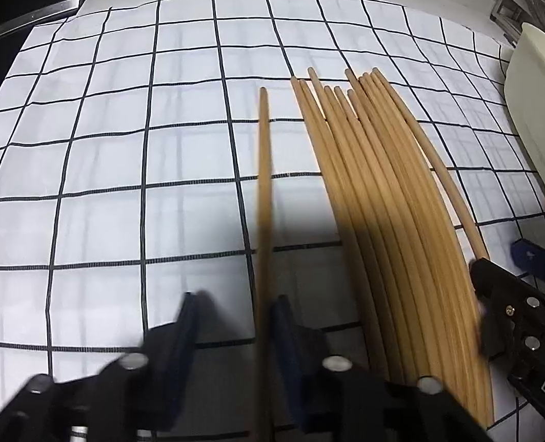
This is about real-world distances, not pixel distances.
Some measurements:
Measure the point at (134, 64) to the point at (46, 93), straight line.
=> 6.8 cm.
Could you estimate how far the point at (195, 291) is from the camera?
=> 12.9 cm.
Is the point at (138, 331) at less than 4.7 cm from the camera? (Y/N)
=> N.
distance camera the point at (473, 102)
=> 22.6 cm.
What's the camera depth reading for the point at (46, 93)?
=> 16.6 cm.
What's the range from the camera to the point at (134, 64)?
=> 18.7 cm.
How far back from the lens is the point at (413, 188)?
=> 16.6 cm.
